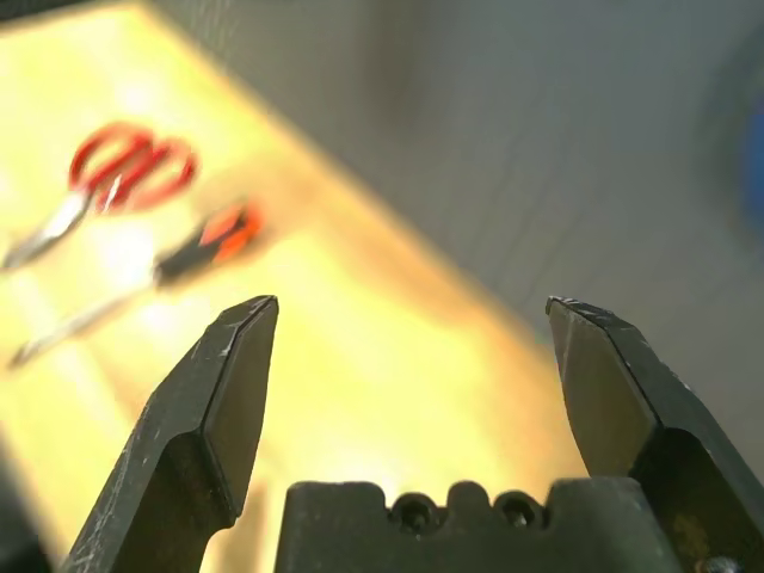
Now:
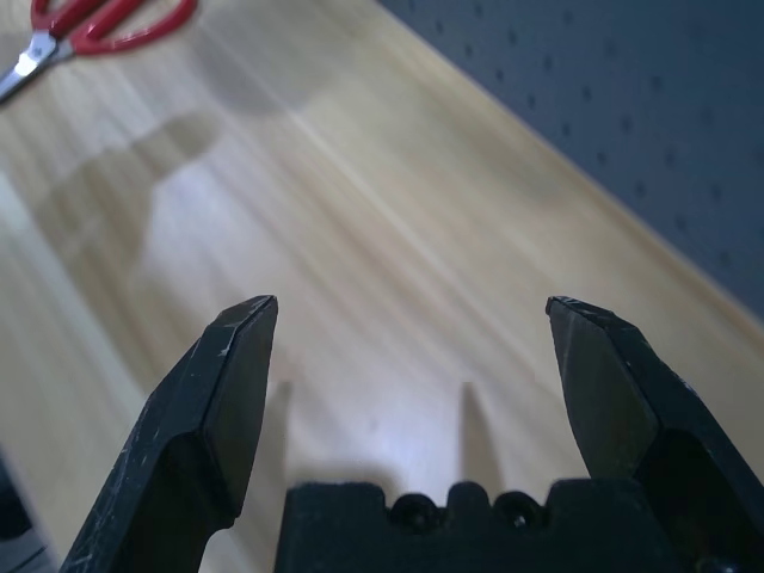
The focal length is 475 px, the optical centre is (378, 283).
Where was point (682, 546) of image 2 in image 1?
on the gripper
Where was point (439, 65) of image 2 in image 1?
[374, 218]
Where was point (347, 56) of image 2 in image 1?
[307, 211]
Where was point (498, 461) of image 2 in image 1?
hidden
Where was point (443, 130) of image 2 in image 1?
[377, 267]
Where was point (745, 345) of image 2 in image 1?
hidden
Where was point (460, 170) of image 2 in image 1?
[389, 296]
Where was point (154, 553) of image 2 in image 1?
on the gripper
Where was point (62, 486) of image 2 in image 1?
hidden
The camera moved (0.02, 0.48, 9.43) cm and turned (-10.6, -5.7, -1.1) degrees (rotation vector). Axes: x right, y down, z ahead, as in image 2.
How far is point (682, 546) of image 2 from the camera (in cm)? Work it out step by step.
In image 1: it moves with the camera, so can't triangulate
Estimated depth ≈ 7.4 cm
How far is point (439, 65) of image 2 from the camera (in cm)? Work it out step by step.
In image 1: (374, 218)
Lens distortion: small
Corrected for the turn = (374, 218) rotated by (10.6, 5.7, 1.1) degrees = (425, 125)
Parallax in y = 125 − 65 = 60 px
Pixels from centre = 125 − 283 = -158 px
Depth = (focal length × move down − pixels from centre × move ahead) ÷ parallax = (475 × 0.48 − (-158) × 9.43) ÷ 60 = (228 − (-1489.94)) ÷ 60 = 1717.94 ÷ 60 = 28.6 cm
